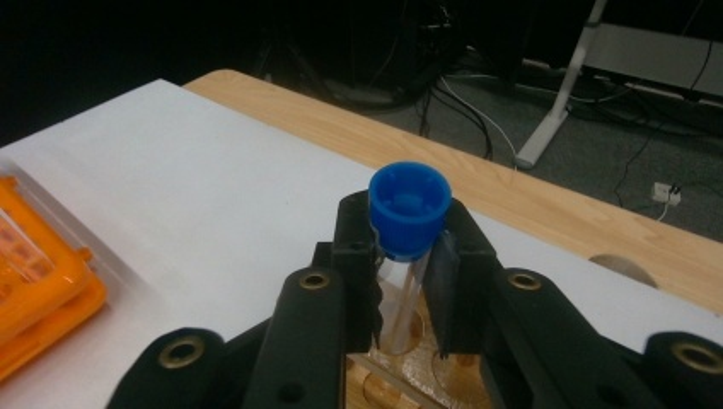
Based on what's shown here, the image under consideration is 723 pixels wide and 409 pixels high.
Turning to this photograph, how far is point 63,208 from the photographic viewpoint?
0.314 metres

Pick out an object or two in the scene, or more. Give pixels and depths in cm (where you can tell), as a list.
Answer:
- blue cap (410, 205): 7.5 cm
- tube (404, 293)

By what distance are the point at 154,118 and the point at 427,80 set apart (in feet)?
4.668

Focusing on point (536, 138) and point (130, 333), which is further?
point (536, 138)

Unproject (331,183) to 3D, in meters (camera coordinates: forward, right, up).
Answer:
(0.332, -0.026, 0.018)

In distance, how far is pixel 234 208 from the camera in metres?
0.312

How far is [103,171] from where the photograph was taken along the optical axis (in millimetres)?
350

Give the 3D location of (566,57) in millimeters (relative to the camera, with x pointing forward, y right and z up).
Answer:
(1800, 1008, 718)

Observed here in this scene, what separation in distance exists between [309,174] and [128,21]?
3.417 ft

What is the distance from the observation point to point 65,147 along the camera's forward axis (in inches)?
14.89

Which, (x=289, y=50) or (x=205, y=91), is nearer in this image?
(x=205, y=91)

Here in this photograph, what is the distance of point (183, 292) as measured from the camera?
9.99 inches

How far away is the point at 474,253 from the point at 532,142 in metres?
1.482

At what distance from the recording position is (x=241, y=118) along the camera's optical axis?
1.353 ft

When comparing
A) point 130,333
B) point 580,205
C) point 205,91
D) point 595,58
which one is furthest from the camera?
point 595,58

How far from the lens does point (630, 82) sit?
1.672 metres

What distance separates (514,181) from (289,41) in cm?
128.4

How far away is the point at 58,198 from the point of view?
0.324 m
